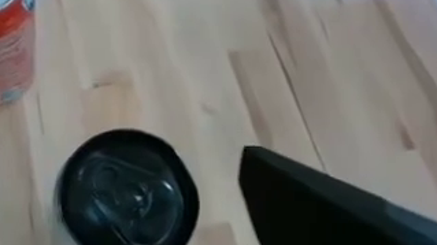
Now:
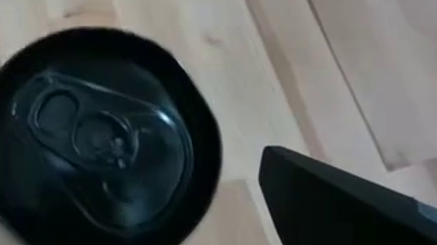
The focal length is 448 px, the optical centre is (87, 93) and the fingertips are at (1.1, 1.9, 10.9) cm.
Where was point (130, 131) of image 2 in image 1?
[147, 192]
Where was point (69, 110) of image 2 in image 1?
[111, 178]
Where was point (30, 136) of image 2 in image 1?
[89, 191]
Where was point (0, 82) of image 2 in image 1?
[73, 158]
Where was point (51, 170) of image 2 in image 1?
[100, 211]
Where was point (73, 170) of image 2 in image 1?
[113, 212]
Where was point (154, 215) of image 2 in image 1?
[159, 241]
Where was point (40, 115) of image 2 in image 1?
[95, 180]
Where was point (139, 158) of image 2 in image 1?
[151, 208]
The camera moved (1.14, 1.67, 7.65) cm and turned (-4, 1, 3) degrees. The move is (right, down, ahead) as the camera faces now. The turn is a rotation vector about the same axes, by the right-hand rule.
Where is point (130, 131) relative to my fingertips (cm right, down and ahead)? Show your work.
In image 1: (147, 192)
Lens distortion: small
Without the rotation = (147, 192) rotated by (4, -1, -3) degrees = (143, 156)
Shift in y = 156 - 131 = 25 px
Pixels from centre = 156 - 93 = 63 px
Depth = (focal length × move down - pixels from centre × move ahead) / shift = (448 × 1.67 - 63 × 7.65) / 25 = (748.16 - 481.95) / 25 = 266.21 / 25 = 10.6 cm
Right of the camera = (x - centre x) × depth / focal length = (130 - 87) × 10.6 / 448 = 1.0 cm
Down from the camera = (y - centre y) × depth / focal length = (131 - 93) × 10.6 / 448 = 0.9 cm
Offset = (right, down, depth) - fingertips = (1.0, 0.9, 10.6) - (1.1, 1.9, 10.9) = (-0.1, -1.0, -0.3) cm
Between the fingers? maybe
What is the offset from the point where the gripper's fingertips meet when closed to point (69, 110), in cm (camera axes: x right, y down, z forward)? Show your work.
In image 1: (111, 178)
Lens distortion: small
Without the rotation = (111, 178) rotated by (4, -1, -3) degrees = (107, 145)
Shift in x = 107 - 69 = 38 px
Pixels from centre = 107 - 87 = 20 px
Depth = (focal length × move right - pixels from centre × move ahead) / shift = (448 × 1.14 - 20 × 7.65) / 38 = (510.72 - 153) / 38 = 357.72 / 38 = 9.4 cm
Right of the camera = (x - centre x) × depth / focal length = (69 - 87) × 9.4 / 448 = -0.4 cm
Down from the camera = (y - centre y) × depth / focal length = (110 - 93) × 9.4 / 448 = 0.4 cm
Offset = (right, down, depth) - fingertips = (-0.4, 0.4, 9.4) - (1.1, 1.9, 10.9) = (-1.5, -1.5, -1.5) cm
Between the fingers? no
